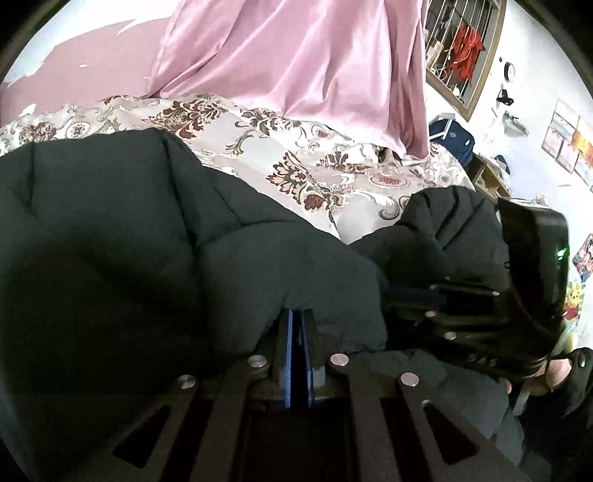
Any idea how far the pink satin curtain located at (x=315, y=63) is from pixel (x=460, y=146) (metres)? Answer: About 0.835 metres.
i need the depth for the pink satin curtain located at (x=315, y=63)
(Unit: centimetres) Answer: About 58.8 centimetres.
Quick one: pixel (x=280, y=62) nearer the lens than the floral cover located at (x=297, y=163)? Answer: No.
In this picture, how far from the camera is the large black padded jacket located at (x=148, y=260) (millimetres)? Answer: About 94 millimetres.
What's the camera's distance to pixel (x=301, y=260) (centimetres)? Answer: About 12.7 centimetres.
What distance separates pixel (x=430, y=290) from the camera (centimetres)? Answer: About 15.1 centimetres.
